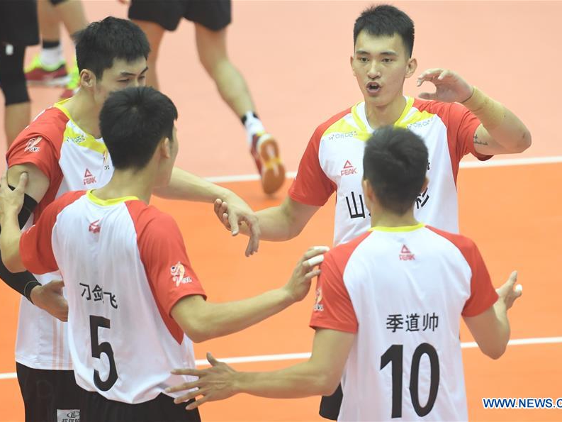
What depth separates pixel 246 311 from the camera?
7.54m

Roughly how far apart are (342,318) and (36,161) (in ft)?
7.29

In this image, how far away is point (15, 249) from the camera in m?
8.40

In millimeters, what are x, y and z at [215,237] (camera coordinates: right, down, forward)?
(-541, 224, 17170)

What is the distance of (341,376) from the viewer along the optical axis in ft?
25.3

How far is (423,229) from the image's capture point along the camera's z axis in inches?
291

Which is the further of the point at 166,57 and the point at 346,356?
the point at 166,57

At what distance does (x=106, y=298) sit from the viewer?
7.74 m

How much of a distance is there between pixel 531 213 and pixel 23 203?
8.80 metres

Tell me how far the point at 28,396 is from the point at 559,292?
611 centimetres

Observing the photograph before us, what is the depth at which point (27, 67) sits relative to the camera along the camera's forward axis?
24.0 meters

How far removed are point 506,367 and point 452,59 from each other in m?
10.5

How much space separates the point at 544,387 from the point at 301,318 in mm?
2491

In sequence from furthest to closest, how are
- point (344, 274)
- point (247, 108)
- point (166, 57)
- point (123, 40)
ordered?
point (166, 57)
point (247, 108)
point (123, 40)
point (344, 274)

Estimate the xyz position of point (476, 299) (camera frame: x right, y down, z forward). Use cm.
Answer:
(70, 32, 744)

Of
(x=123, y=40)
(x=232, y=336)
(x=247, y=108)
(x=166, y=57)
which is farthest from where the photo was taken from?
(x=166, y=57)

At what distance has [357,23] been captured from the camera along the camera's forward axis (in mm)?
9821

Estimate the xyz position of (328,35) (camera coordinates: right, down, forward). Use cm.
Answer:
(58, -214, 2516)

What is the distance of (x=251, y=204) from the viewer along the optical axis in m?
17.8

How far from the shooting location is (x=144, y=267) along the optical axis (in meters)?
7.59

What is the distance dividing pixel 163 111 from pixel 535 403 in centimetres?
520

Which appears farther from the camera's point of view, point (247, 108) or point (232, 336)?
point (247, 108)
